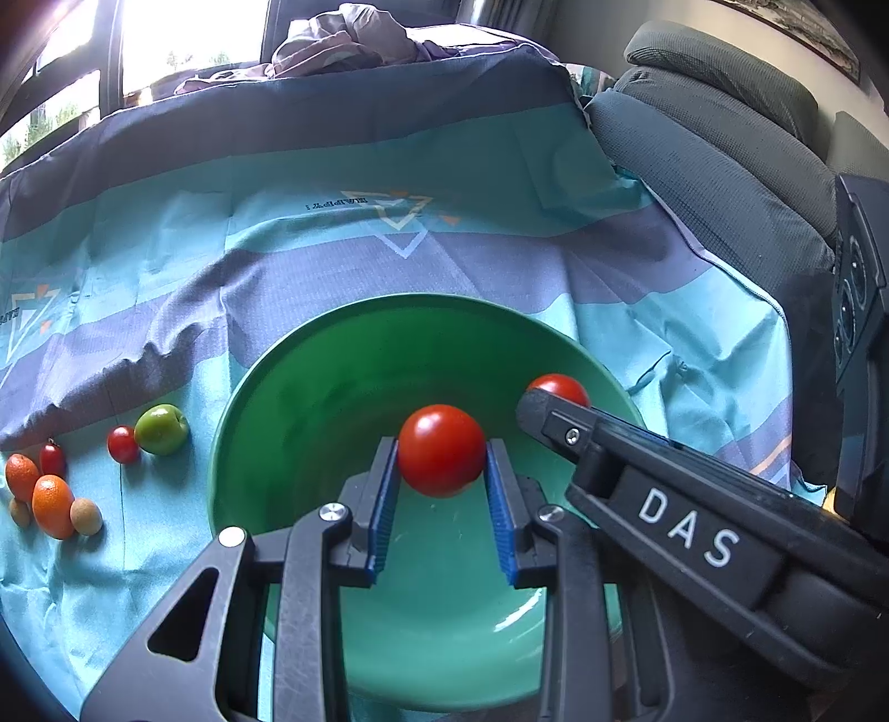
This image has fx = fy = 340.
Query: Turn the picture upside down. Is the big red tomato at [439, 440] now to the right or left of the green fruit at [161, 430]?
Result: left
Query: To bring the camera into contact with one of the big red tomato at [439, 440] or the green fruit at [161, 430], which needs less travel?
Result: the big red tomato
Query: If you faced the camera, which of your ears, left or right, would be farther from the green fruit at [161, 430]?
Result: left
